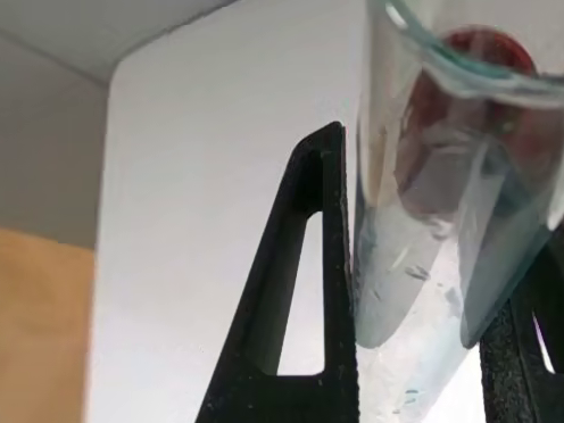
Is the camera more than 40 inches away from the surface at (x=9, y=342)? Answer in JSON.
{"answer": true}
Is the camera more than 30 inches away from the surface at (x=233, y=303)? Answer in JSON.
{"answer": false}
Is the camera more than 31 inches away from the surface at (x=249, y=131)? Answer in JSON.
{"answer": false}
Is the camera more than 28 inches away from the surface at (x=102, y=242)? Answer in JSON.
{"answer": false}
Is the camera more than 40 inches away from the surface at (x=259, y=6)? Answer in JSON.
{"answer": false}
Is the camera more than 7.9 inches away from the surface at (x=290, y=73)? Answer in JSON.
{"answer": true}
